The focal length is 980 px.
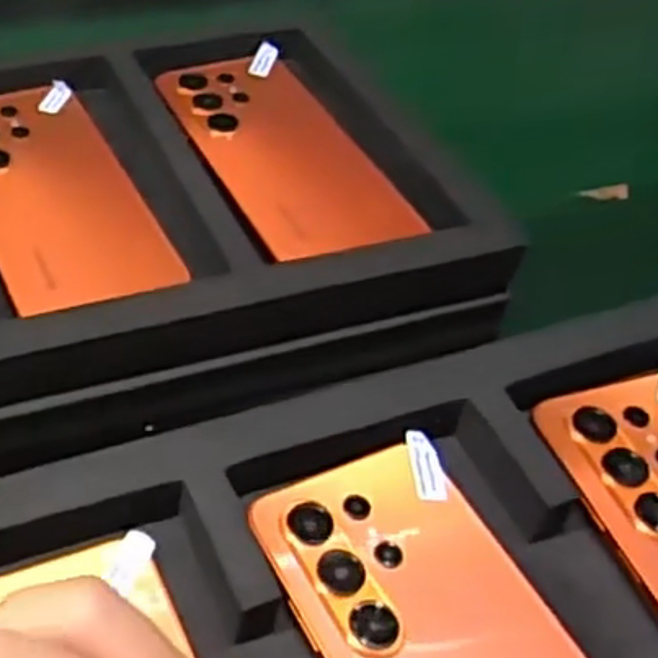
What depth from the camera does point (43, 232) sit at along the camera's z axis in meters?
0.429

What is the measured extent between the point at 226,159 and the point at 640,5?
156.2cm

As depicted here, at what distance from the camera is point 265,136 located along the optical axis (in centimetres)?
50.4

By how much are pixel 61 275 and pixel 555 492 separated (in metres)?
0.212

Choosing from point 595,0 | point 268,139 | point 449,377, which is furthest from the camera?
point 595,0

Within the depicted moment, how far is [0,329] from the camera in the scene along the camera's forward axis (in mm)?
371

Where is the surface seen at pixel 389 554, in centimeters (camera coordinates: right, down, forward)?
(1.9, 7.7, 35.3)

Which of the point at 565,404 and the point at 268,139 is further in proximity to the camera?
the point at 268,139

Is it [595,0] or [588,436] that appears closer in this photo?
[588,436]

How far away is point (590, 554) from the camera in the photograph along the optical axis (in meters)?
0.377

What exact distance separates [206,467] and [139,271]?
113 millimetres

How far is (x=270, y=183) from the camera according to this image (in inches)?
18.82

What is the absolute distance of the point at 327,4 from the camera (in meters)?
1.677

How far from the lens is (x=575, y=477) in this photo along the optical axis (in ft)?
1.281

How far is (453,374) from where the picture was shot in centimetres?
39.7

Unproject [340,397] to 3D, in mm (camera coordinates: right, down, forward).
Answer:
(3, 26, 383)

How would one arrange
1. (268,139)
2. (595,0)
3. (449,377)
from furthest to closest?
(595,0), (268,139), (449,377)

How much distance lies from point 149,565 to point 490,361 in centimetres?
15.4

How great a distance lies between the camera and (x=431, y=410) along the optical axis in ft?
1.290

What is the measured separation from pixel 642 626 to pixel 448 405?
9.7 centimetres

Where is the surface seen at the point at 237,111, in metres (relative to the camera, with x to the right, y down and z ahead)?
(-0.049, -0.114, 0.510)

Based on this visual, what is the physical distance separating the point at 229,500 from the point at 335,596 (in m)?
0.046

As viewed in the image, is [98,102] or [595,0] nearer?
[98,102]
